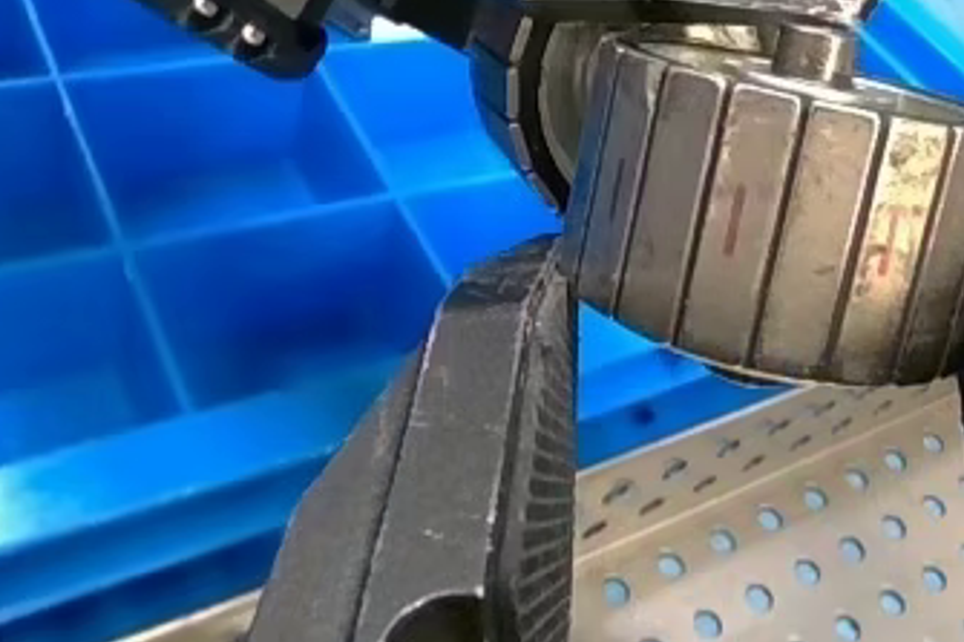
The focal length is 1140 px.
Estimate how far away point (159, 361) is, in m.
0.197
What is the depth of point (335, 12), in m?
0.131
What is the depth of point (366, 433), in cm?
7.1
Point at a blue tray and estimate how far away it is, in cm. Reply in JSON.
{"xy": [76, 280], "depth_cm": 20.4}
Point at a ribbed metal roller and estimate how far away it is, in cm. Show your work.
Pixel: (784, 217)
Endpoints: (742, 368), (825, 33)
Size in the image = √((825 - 742)² + (368 - 33)²) = 345 px
Real size ≈ 2.6 cm
Distance from the camera = focal length · real size / size in the image = 1140 · 2.6 / 345 = 8.6 cm
